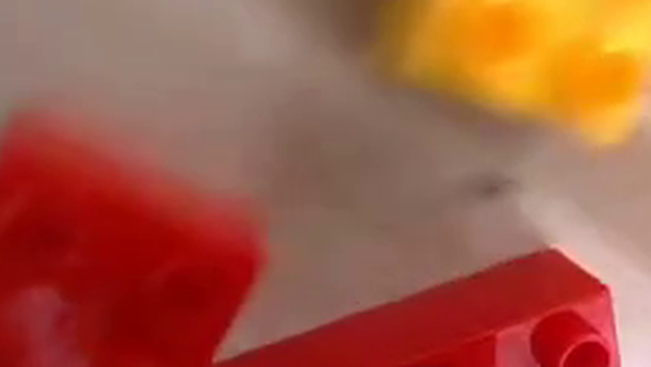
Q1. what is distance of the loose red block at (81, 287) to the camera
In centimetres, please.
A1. about 9.6 centimetres

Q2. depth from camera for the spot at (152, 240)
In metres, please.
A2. about 0.097 metres

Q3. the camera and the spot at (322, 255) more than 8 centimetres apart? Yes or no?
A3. yes

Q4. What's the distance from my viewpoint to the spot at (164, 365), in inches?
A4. about 4.0 inches

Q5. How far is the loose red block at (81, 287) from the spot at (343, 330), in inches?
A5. about 1.6 inches

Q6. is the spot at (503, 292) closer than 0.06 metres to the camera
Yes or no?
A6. no

